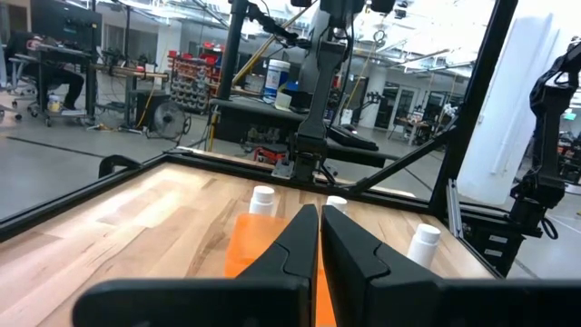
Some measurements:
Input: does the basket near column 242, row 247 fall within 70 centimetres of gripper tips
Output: yes
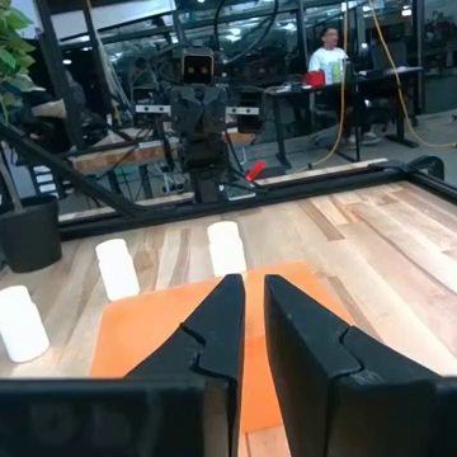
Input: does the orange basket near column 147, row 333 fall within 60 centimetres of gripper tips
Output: yes
